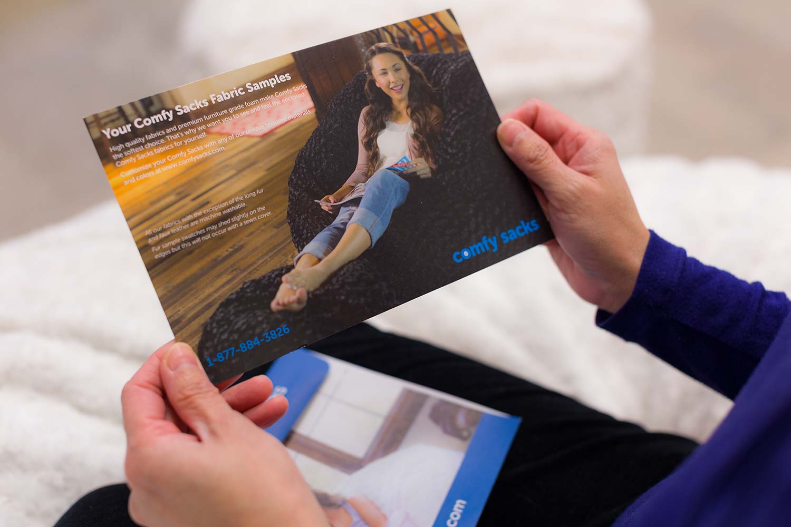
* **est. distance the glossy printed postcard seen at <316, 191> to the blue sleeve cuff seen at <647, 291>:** 215 millimeters
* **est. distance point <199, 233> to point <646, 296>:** 274 millimeters
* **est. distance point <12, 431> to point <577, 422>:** 364 millimeters
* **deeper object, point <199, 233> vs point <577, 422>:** Point <577, 422>
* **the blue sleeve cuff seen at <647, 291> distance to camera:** 469 millimeters
